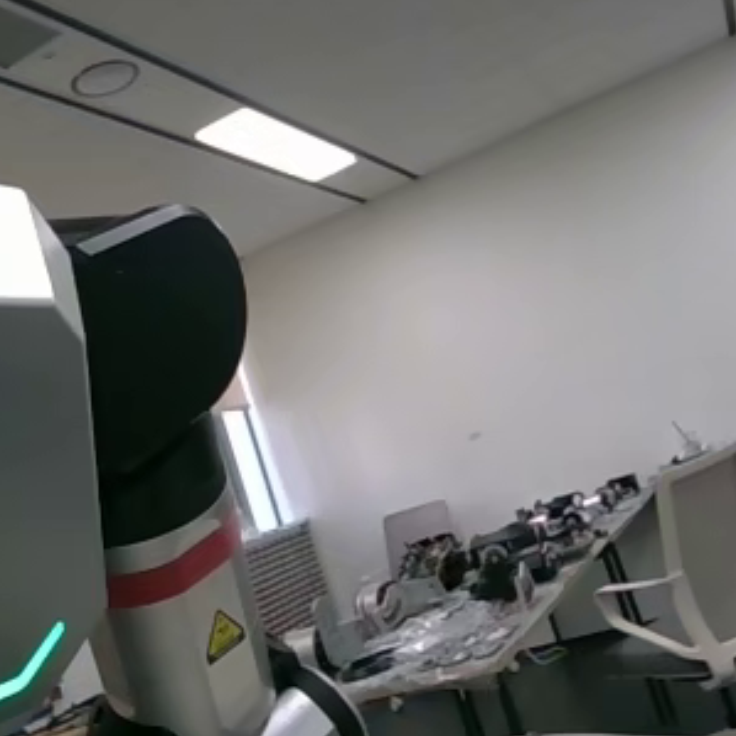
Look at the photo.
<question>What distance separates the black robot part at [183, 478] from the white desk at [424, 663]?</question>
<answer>~2146 millimeters</answer>
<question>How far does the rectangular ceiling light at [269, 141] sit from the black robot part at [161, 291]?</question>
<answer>~4406 millimeters</answer>
